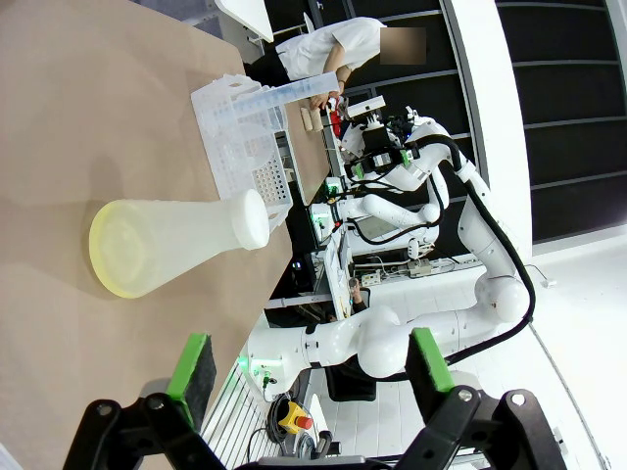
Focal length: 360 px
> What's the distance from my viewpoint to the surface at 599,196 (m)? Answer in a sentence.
The range from the camera to the surface at 599,196 is 3.96 m.
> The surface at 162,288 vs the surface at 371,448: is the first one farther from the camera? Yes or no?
No
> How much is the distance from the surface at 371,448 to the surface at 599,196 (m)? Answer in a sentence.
Going straight from the surface at 371,448 to the surface at 599,196 covers 4.64 m.
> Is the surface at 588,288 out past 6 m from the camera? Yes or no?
No
